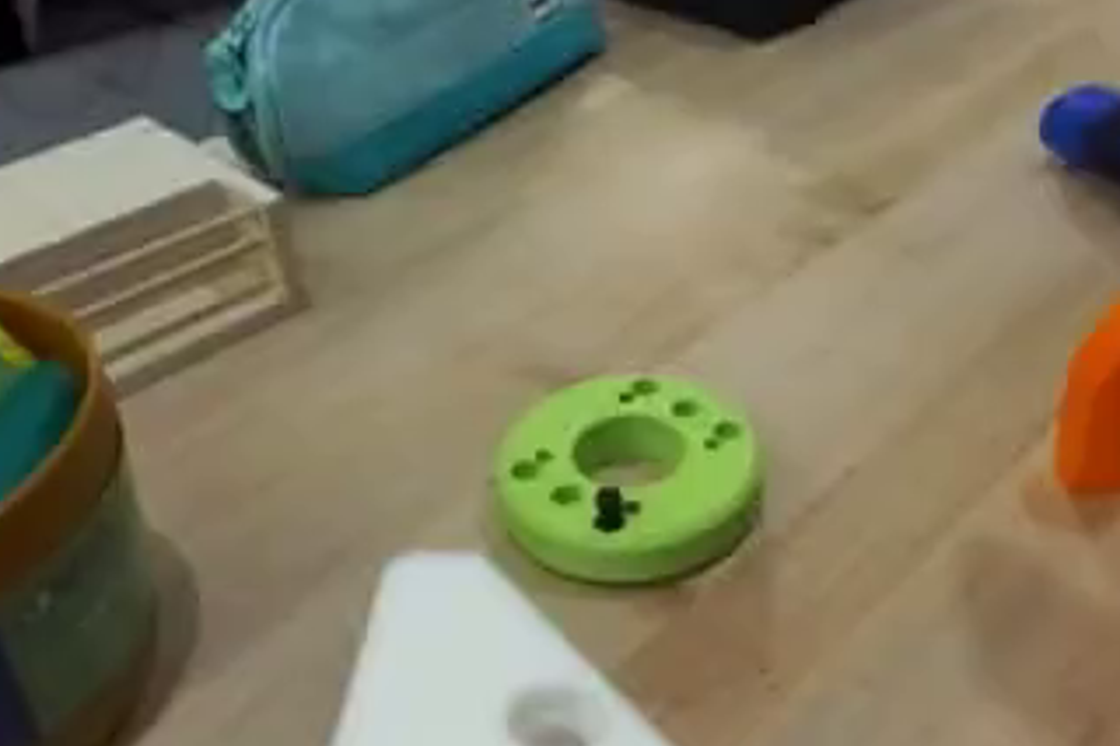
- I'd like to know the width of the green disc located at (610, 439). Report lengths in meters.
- ~0.09 meters
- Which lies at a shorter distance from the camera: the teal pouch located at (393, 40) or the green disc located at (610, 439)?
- the green disc
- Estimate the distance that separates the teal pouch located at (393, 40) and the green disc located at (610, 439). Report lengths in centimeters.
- ~28 centimeters
